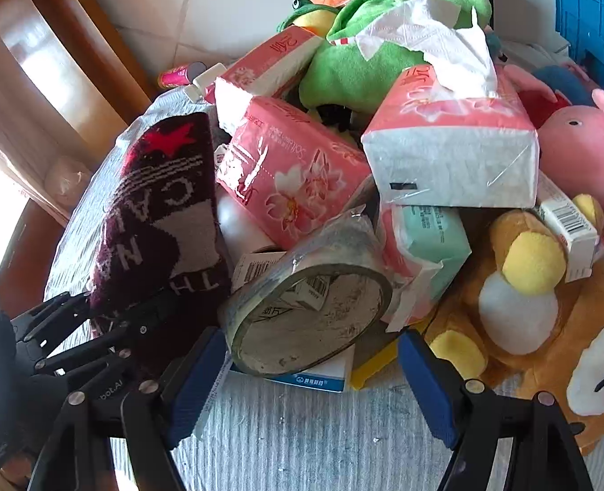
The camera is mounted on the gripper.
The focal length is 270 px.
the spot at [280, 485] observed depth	14.7 centimeters
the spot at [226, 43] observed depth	59.1 centimeters
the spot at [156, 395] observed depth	6.4 centimeters
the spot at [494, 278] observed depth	11.1 centimeters
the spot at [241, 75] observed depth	19.4 centimeters
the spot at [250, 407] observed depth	18.7 centimeters
